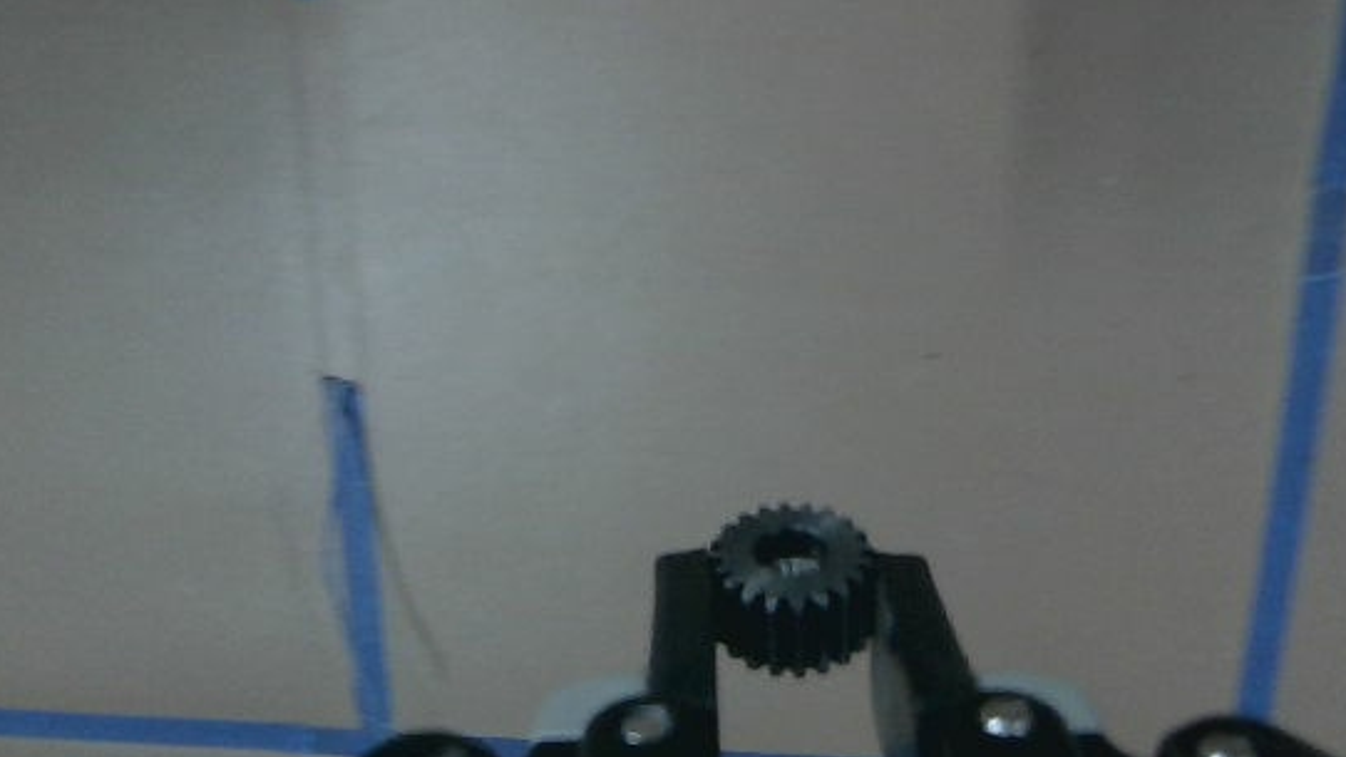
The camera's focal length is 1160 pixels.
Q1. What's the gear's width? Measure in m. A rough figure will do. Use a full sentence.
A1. Side to side, the width of the gear is about 0.02 meters.

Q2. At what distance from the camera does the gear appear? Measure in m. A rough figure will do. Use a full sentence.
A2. The distance from the camera to the gear is 0.14 meters.

